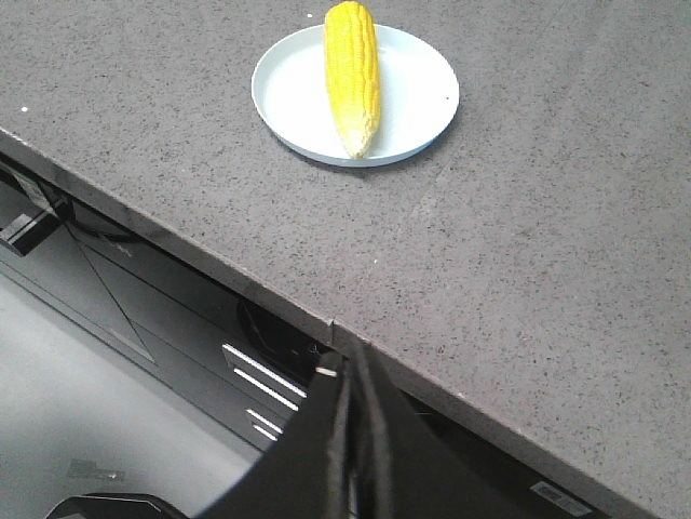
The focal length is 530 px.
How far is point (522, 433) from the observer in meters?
0.33

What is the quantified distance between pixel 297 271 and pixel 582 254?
21.7cm

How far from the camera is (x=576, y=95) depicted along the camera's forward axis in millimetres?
513

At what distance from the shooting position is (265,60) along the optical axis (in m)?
0.49

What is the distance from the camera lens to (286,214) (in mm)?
418

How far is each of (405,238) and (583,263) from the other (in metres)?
0.13

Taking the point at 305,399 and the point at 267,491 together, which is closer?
the point at 267,491

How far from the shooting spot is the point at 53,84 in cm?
49.2

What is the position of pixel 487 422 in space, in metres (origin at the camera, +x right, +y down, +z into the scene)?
(0.094, 0.113, 0.345)

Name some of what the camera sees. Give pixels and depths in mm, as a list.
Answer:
- plate [290,92]: 495 mm

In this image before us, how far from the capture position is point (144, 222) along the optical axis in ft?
1.39

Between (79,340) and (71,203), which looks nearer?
(71,203)

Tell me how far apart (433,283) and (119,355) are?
1.01 metres

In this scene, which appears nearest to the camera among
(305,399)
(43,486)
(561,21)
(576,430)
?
(305,399)

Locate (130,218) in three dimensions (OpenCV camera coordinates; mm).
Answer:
(-172, -23, 434)

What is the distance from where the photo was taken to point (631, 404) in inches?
13.47

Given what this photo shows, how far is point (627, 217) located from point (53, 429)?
44.62 inches

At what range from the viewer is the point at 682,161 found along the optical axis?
1.534ft
